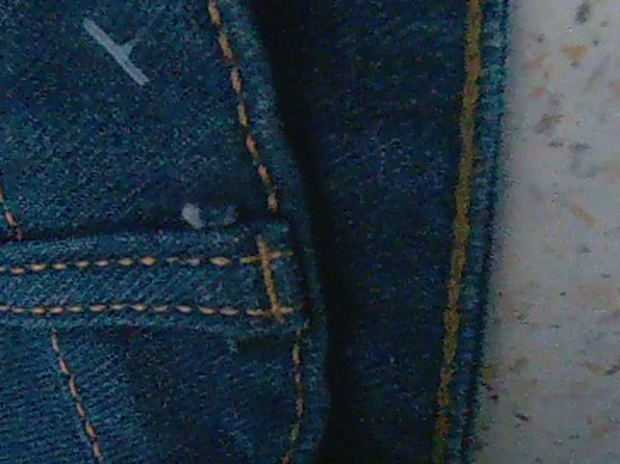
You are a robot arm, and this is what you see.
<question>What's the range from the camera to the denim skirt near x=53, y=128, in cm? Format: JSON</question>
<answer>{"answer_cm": 8.0}</answer>
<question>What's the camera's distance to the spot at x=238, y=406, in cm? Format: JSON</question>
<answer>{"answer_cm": 8.5}</answer>
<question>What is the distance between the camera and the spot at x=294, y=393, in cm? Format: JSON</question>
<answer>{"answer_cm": 8.1}</answer>
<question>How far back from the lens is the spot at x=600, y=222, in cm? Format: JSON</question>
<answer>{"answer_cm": 6.9}</answer>
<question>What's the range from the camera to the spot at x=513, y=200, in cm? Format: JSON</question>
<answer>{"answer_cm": 7.1}</answer>
